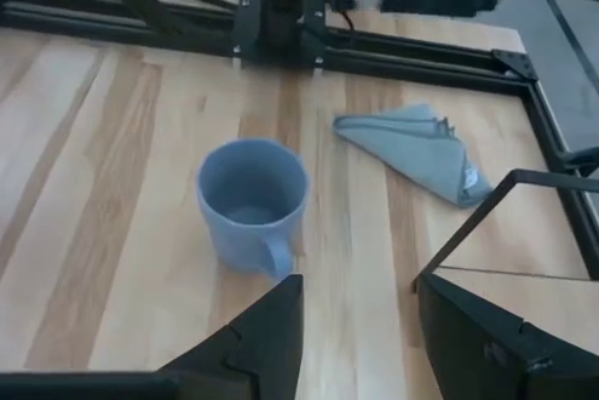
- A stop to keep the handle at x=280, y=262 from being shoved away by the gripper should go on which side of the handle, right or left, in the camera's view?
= left
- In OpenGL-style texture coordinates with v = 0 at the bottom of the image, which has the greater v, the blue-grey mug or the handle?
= the blue-grey mug
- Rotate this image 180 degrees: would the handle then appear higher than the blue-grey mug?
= yes
